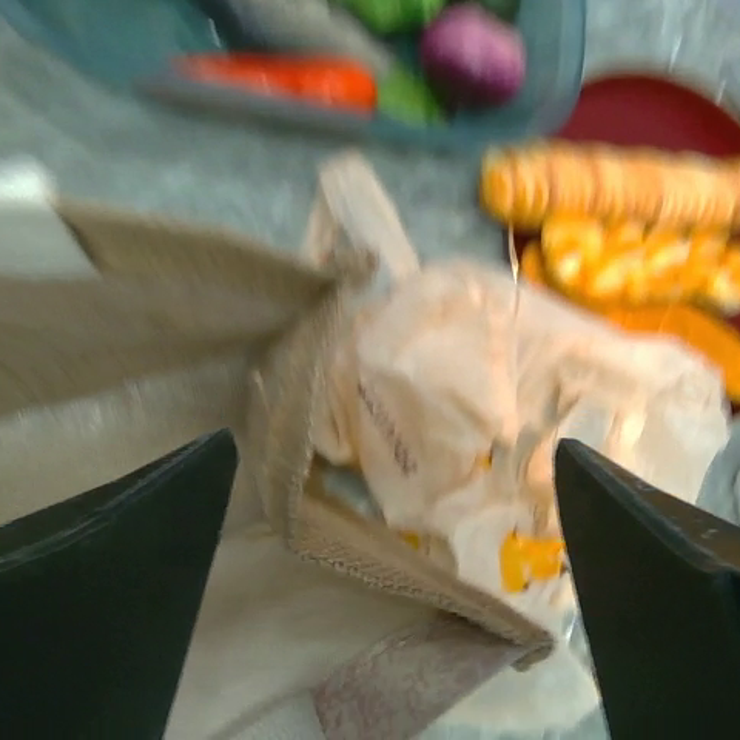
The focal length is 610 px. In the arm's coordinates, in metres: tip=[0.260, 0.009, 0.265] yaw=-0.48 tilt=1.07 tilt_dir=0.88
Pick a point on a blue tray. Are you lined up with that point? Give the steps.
Blue tray: at (121, 42)
Spot straight below the gripper: (263, 456)
Error right in the image ≈ -0.104 m
Error up in the image ≈ 0.256 m
Image right, in the arm's axes = (cos(yaw), sin(yaw)) = (cos(-0.48), sin(-0.48)) = (0.887, -0.462)
Image up, in the arm's axes = (-sin(yaw), cos(yaw)) = (0.462, 0.887)
Move = error right × image right + error up × image up = -0.104 × (0.887, -0.462) + 0.256 × (0.462, 0.887) = (0.026, 0.275) m
Target = tip + move = (0.260, 0.009) + (0.026, 0.275) = (0.286, 0.284) m
Distance to move = √(0.026² + 0.275²) = 0.276 m
Lined up (within 0.02 m)? 0.276 ≥ 0.02, so no
